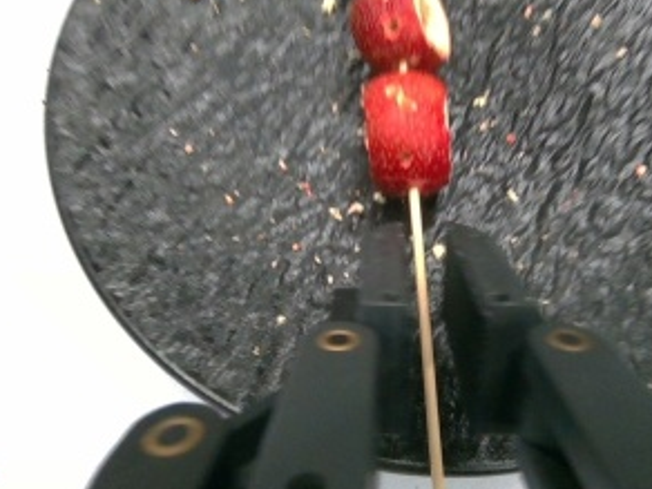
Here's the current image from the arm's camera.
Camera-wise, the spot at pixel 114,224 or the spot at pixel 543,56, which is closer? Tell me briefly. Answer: Looks like the spot at pixel 114,224.
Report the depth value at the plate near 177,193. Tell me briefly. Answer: 0.128 m or so.
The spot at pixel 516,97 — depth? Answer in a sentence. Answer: That's 0.143 m.
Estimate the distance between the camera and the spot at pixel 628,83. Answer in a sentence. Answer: The camera is 0.140 m from the spot at pixel 628,83.
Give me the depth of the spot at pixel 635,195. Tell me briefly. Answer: Somewhere near 0.128 m.
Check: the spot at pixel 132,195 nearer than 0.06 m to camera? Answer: no
